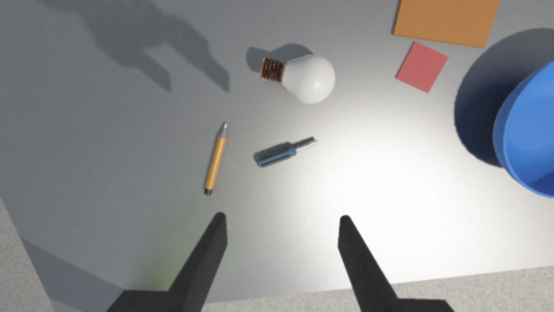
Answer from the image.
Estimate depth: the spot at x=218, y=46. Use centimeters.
26.8 centimeters

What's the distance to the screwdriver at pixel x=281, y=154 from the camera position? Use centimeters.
27.9 centimeters

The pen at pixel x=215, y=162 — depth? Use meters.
0.290 meters

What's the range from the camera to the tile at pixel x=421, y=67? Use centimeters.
26.1 centimeters

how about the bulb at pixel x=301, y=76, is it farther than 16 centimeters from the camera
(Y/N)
Y

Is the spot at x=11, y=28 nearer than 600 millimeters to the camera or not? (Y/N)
Y

